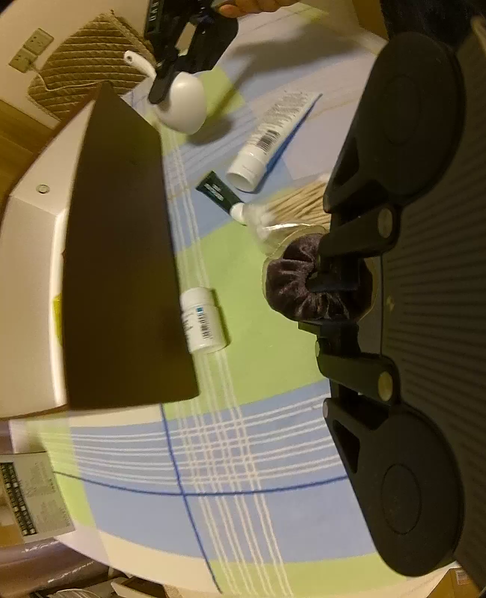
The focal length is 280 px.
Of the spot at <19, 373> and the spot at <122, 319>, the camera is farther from the spot at <19, 373>.
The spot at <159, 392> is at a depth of 7 inches.
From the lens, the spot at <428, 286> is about 2 inches away.
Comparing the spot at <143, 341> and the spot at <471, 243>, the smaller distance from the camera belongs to the spot at <471, 243>.
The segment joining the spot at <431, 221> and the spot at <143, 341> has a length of 7 inches.
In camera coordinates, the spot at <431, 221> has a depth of 2 inches.
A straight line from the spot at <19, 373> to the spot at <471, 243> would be 16 inches long.
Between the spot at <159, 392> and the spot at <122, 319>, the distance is 2 inches.
